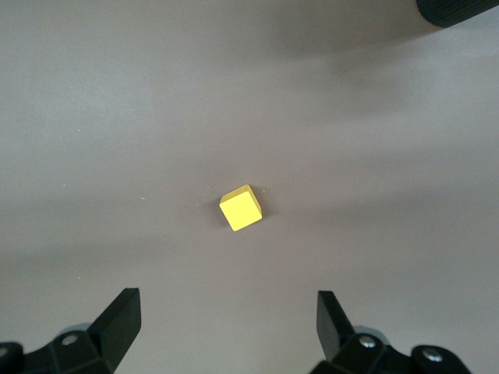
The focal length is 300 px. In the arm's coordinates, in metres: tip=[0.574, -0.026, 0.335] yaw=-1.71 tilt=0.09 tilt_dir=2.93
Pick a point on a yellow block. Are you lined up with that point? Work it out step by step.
Yellow block: pixel (239, 206)
Going straight down, the gripper lands at: (244, 183)
Error right in the image ~ -0.006 m
Error up in the image ~ -0.025 m
Image right, in the arm's axes = (cos(yaw), sin(yaw)) = (cos(-1.71), sin(-1.71)) = (-0.139, -0.990)
Image up, in the arm's axes = (-sin(yaw), cos(yaw)) = (0.990, -0.139)
Move = error right * image right + error up * image up = -0.006 * (-0.139, -0.990) + (-0.025) * (0.990, -0.139) = (-0.024, 0.009) m
New position = tip + move = (0.574, -0.026) + (-0.024, 0.009) = (0.550, -0.017) m
Distance to move = sqrt((-0.024)**2 + 0.009**2) = 0.026 m
Lined up (within 0.02 m)? 0.026 >= 0.02, so no
